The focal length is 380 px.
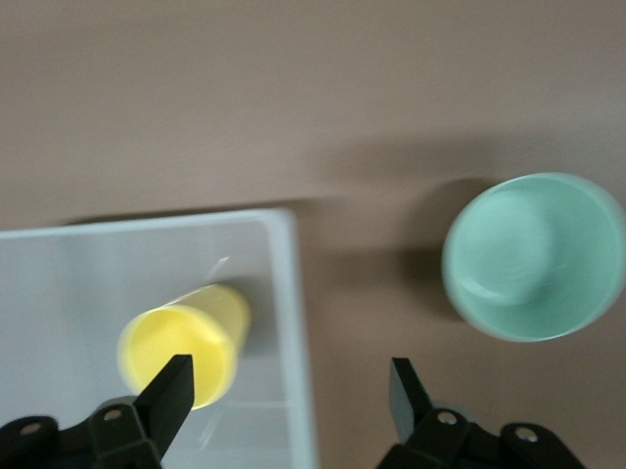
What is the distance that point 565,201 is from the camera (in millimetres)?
280

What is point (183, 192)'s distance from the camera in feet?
1.07

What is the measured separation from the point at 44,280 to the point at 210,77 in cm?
24.0

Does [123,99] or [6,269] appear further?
[6,269]

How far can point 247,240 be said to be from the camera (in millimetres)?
327

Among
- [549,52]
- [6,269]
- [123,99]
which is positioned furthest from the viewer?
[6,269]

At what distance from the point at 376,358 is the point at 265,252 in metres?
0.14

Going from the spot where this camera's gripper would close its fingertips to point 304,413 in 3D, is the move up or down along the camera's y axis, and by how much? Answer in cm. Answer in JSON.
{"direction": "down", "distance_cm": 10.1}

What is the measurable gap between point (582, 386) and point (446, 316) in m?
0.13

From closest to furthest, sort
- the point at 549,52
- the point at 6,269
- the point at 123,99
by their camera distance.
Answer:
the point at 549,52, the point at 123,99, the point at 6,269

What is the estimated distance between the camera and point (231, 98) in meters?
0.31

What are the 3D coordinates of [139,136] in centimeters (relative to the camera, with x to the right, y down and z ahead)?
(-15.0, -8.7, 32.0)

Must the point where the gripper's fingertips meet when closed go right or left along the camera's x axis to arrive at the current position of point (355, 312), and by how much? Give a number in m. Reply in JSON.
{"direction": "right", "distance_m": 0.045}

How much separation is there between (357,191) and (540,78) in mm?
163

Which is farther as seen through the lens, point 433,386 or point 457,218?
point 433,386

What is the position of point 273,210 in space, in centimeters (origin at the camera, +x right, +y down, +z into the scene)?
(-3.6, -2.4, 32.1)

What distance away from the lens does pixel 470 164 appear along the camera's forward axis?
301 millimetres

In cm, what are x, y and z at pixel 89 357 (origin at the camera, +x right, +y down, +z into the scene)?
(-21.6, 11.3, 35.8)

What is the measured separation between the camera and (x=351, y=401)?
344mm

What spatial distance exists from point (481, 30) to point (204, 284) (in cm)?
30.5

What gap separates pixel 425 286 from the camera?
321mm

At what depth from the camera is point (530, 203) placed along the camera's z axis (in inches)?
11.74

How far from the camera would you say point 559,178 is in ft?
0.84

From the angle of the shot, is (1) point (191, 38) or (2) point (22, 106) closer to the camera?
(1) point (191, 38)

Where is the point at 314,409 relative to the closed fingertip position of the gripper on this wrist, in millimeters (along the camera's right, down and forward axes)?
(9, 96, 185)

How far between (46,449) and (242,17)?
1.002ft

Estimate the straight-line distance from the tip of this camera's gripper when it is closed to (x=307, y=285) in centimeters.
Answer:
16.7
